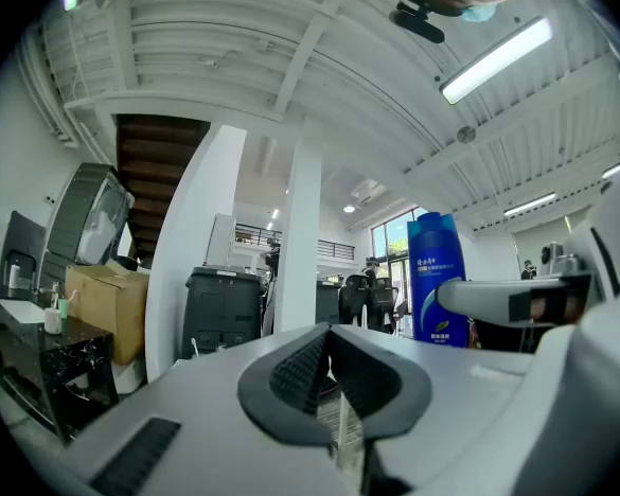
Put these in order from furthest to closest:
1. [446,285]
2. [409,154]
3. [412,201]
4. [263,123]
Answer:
1. [412,201]
2. [409,154]
3. [263,123]
4. [446,285]

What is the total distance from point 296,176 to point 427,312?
120.3 centimetres

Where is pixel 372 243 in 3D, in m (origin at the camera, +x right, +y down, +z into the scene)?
(2.817, -0.214, 6.865)

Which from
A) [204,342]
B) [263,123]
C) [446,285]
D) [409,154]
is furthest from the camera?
[409,154]

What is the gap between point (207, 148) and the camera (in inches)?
44.49

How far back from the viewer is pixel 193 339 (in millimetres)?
640

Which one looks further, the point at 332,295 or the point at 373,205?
the point at 373,205

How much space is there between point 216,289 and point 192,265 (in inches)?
23.16

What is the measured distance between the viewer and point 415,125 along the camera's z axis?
124.5 cm

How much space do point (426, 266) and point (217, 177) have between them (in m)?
2.150

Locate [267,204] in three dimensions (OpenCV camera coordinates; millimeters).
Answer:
(-1647, -1690, 5982)

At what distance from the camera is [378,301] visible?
1.963 m

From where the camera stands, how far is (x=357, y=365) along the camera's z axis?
0.248 feet

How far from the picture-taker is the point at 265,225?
6345 millimetres

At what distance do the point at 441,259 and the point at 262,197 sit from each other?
20.321 ft

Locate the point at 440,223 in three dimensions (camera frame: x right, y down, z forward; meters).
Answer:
(0.125, -0.024, 0.125)

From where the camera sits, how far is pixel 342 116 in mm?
1326

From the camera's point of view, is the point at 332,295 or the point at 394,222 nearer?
the point at 332,295

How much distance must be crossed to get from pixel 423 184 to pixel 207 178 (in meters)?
2.897

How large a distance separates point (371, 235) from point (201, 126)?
6.985 metres

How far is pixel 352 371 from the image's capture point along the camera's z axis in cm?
7.9

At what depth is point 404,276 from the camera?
17.554 feet

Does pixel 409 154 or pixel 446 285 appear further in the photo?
pixel 409 154
